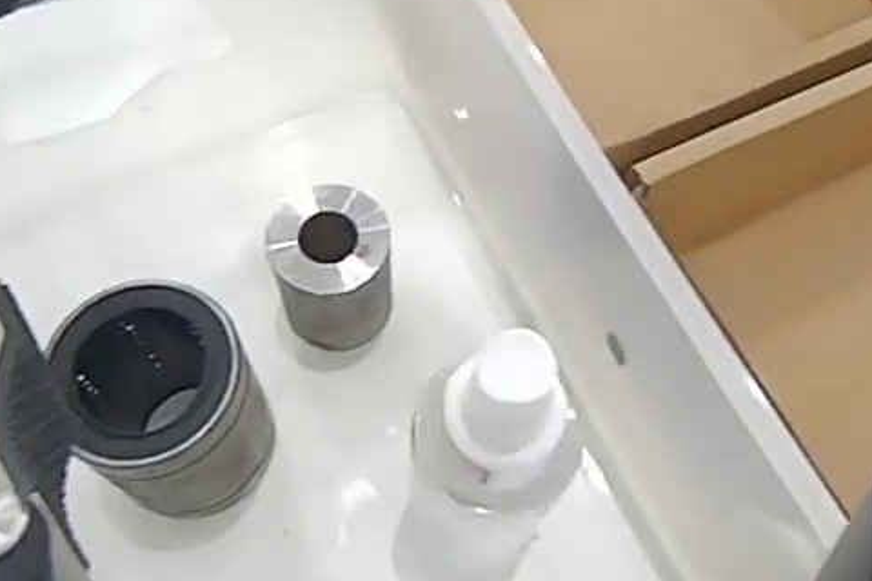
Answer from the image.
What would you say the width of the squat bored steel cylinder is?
35 millimetres

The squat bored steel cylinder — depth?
262 millimetres

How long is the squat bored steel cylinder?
56 millimetres

